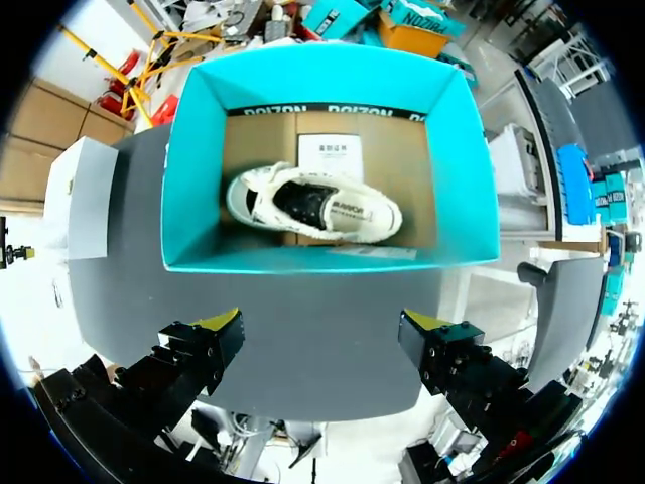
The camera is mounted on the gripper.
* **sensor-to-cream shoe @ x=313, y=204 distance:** 26.8 centimetres
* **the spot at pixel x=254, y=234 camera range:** 34.5 centimetres
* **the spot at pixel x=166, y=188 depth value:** 19.5 centimetres
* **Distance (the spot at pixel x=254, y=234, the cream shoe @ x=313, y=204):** 13.4 centimetres
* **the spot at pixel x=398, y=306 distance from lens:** 35.2 centimetres
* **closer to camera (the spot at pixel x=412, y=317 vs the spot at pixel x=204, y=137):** the spot at pixel x=412, y=317
